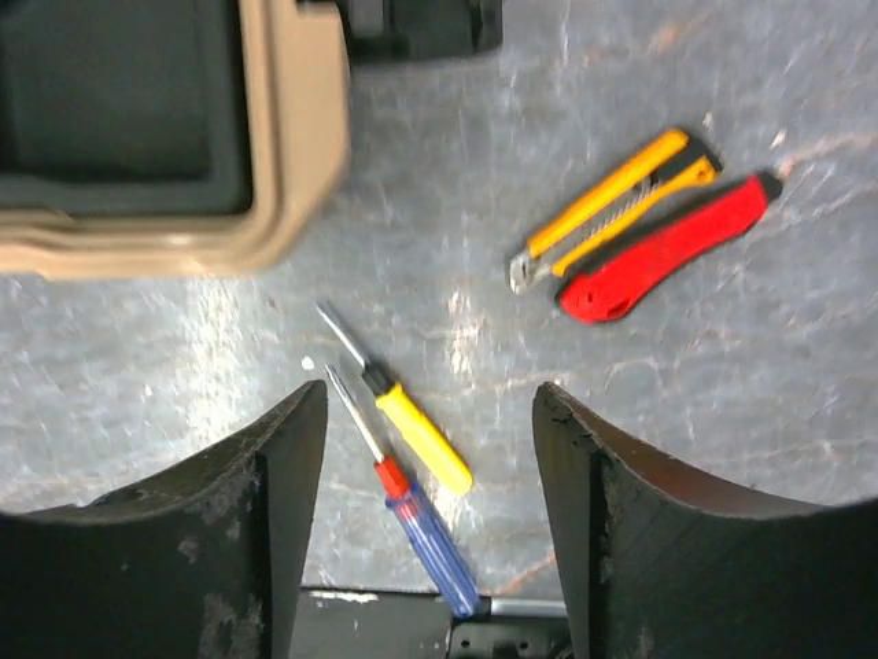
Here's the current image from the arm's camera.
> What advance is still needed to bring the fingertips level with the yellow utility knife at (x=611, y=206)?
around 178 millimetres
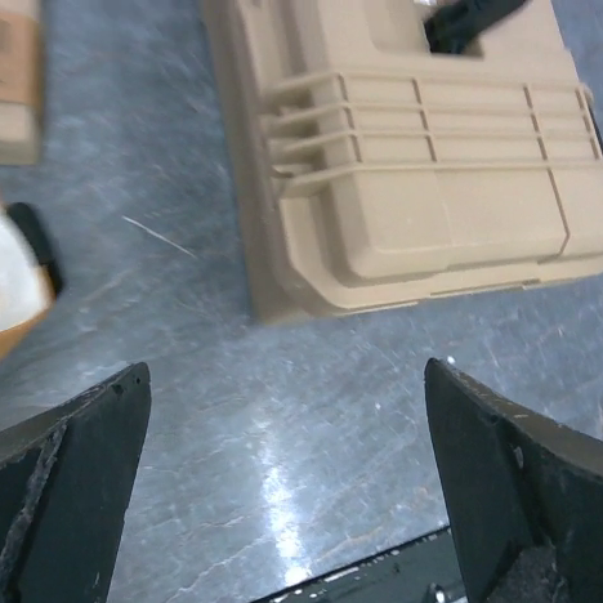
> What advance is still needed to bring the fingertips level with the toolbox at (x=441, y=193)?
around 148 millimetres
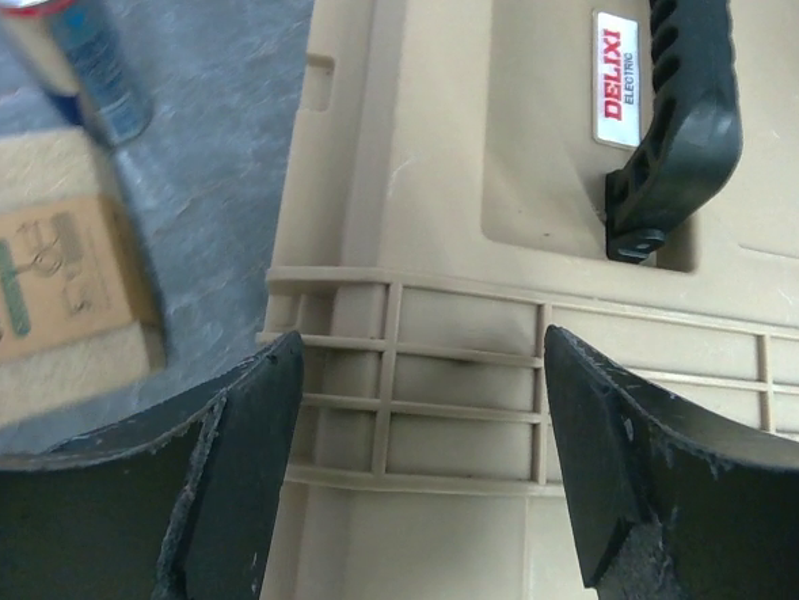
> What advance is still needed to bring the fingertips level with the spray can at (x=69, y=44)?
around 166 millimetres
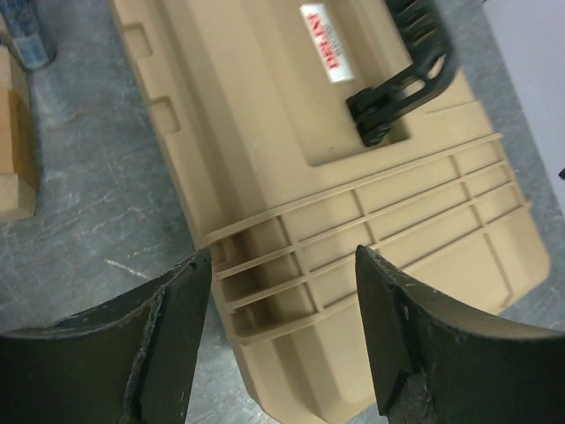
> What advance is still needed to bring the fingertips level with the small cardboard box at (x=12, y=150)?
around 139 millimetres
